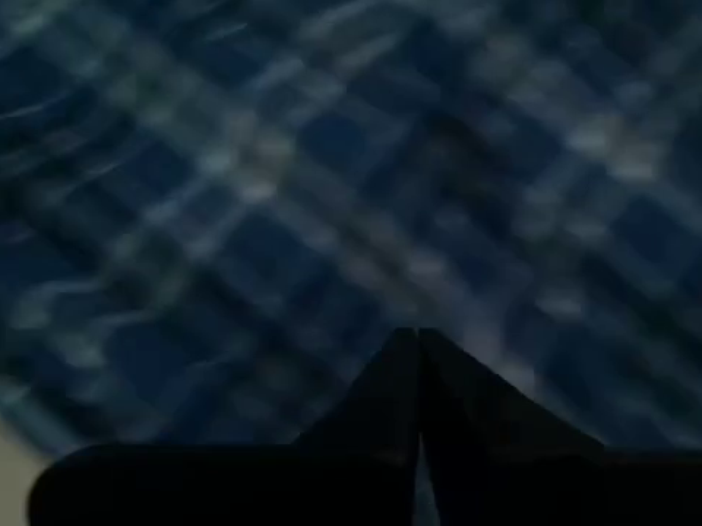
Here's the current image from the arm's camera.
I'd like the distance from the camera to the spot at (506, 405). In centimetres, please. 6.7 centimetres.
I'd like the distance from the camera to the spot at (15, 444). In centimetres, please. 15.3 centimetres.
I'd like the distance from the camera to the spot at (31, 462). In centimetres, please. 15.6 centimetres.
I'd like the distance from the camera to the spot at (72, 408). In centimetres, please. 15.2 centimetres.
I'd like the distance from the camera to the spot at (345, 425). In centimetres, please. 6.2 centimetres.
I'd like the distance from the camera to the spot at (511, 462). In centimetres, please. 5.2 centimetres.
